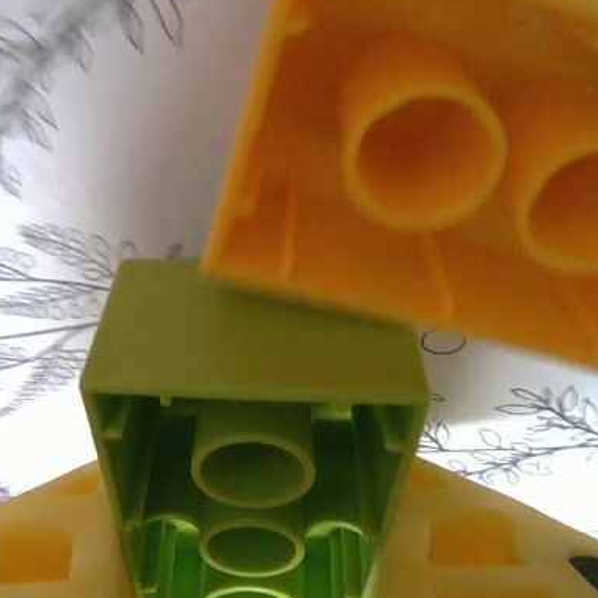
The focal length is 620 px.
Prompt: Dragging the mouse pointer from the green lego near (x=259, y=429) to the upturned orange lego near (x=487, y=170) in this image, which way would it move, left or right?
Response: right

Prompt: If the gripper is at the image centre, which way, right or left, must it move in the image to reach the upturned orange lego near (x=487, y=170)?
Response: right

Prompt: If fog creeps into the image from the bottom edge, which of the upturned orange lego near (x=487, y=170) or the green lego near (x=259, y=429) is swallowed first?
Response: the green lego

